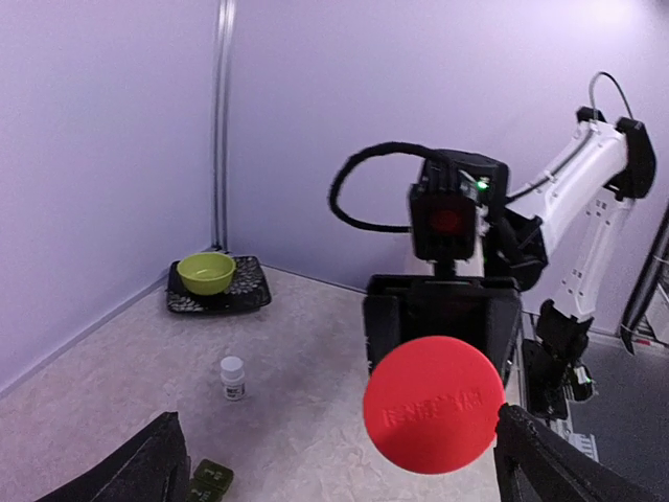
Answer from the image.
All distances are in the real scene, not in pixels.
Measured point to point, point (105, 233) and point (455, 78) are 70.6 cm apart.
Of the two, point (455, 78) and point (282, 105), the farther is point (282, 105).
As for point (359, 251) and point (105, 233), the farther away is point (359, 251).
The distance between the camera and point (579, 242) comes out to 64.9 cm.
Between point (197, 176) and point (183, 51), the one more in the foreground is point (183, 51).
